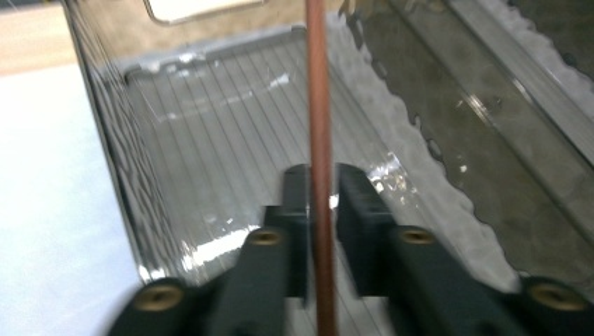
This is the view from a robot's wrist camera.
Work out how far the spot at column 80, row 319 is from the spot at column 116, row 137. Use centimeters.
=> approximately 9.4 cm
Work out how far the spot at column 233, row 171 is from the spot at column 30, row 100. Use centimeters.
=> approximately 13.9 cm
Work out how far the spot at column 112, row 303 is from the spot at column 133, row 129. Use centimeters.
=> approximately 9.4 cm
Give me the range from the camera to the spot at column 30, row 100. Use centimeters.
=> approximately 19.3 cm
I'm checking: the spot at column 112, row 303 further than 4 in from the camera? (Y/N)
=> Y
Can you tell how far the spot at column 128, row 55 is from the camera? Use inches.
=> approximately 8.3 in
